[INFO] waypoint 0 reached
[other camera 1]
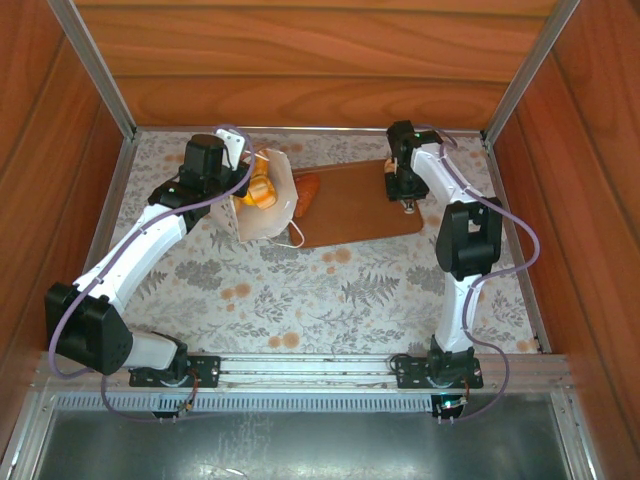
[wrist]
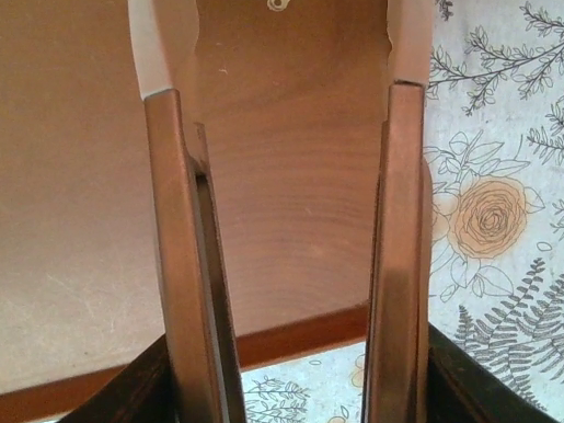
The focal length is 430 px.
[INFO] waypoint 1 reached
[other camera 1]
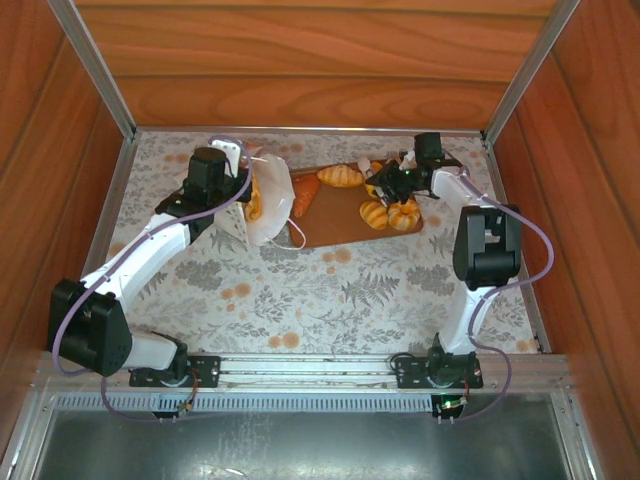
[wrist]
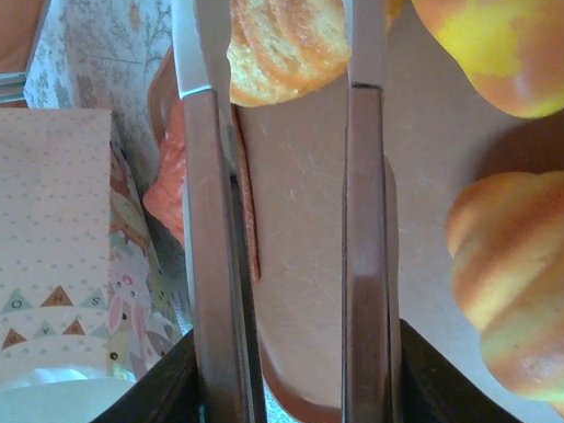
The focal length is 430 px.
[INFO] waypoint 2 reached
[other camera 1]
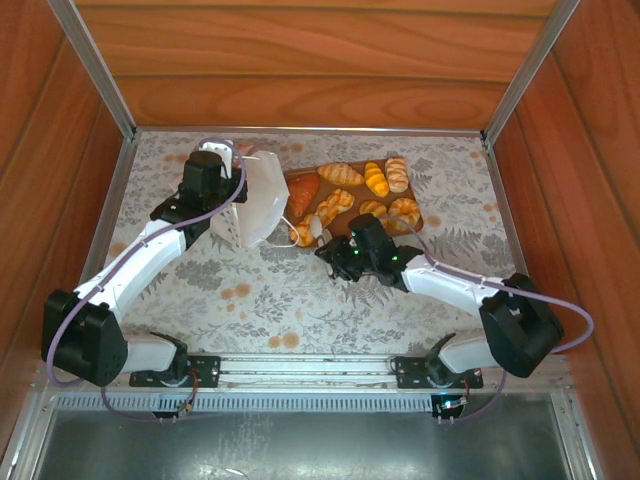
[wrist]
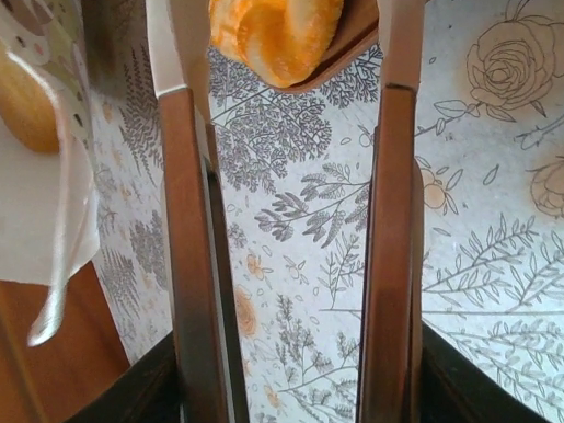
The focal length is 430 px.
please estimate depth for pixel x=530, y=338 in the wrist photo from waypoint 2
14.8 centimetres

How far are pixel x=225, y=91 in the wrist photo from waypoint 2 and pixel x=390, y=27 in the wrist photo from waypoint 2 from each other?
17.0 centimetres

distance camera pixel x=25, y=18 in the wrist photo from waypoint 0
14.1 centimetres

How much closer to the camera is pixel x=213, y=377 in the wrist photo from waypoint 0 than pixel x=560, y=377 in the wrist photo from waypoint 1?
3.3 centimetres

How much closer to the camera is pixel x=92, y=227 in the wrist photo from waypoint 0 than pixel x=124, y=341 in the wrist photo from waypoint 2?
43.8 centimetres

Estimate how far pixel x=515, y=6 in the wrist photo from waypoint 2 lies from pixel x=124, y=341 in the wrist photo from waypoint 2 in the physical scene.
61.5 centimetres

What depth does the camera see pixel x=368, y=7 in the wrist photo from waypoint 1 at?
8.4 centimetres

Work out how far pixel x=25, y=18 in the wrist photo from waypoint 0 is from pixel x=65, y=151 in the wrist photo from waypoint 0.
4.6 centimetres

